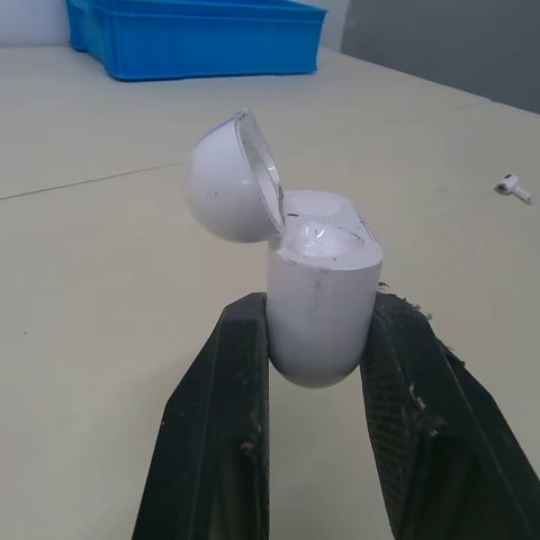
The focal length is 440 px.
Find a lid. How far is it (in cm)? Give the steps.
Pixel: (228, 180)
Edges: (215, 129), (250, 242)
Size in pixels = sqrt((250 - 215)^2 + (242 - 129)^2) = 118 px
Actual size: about 2.0 cm
Distance = focal length * actual size / size in pixels = 440 * 2.0 / 118 = 7.5 cm
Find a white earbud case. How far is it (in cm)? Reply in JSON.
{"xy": [324, 294], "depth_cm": 7.3}
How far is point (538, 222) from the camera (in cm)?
31.0
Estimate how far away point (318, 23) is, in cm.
56.7
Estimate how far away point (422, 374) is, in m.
0.07
